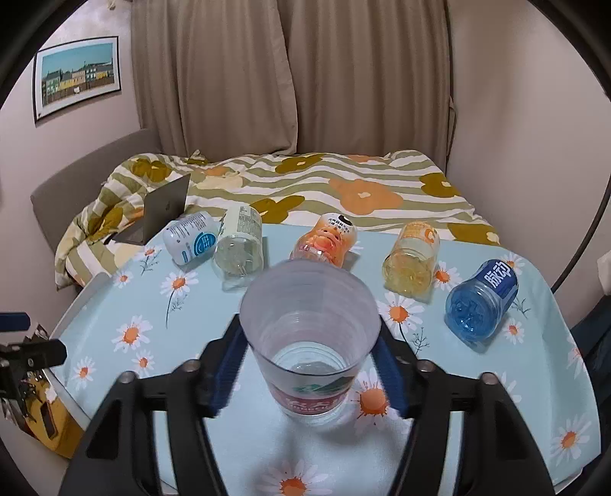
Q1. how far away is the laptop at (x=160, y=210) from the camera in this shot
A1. 727 mm.

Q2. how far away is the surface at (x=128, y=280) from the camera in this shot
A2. 295 mm.

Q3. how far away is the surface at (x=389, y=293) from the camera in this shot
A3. 257 mm.

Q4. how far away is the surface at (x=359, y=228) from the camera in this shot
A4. 666 mm.

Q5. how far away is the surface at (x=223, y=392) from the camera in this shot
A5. 69 mm.

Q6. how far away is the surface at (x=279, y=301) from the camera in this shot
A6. 105 mm.

